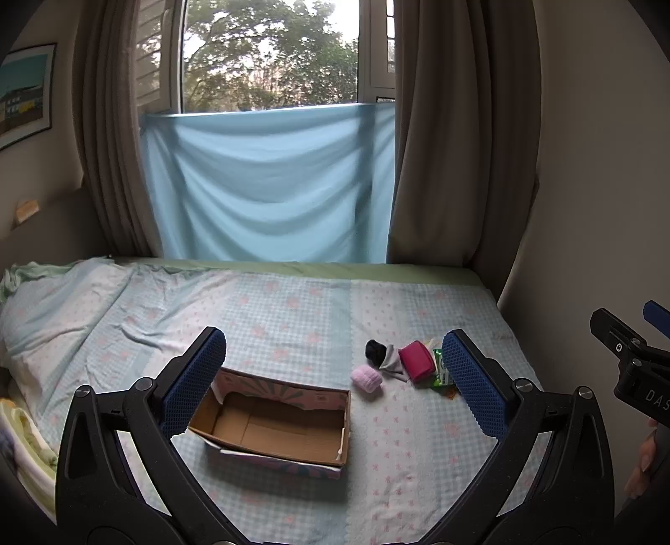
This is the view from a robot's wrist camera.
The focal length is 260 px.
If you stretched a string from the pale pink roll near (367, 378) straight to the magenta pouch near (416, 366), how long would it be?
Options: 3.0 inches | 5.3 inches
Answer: 5.3 inches
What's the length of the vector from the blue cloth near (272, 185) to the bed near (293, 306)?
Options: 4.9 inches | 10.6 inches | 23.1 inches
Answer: 23.1 inches
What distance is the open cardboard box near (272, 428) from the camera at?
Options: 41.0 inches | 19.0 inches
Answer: 19.0 inches
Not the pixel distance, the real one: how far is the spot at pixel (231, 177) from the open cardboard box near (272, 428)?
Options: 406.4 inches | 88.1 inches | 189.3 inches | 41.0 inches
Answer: 41.0 inches
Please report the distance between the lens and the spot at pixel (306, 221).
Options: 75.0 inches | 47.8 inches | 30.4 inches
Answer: 47.8 inches
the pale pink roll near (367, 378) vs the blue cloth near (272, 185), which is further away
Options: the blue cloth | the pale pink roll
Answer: the blue cloth
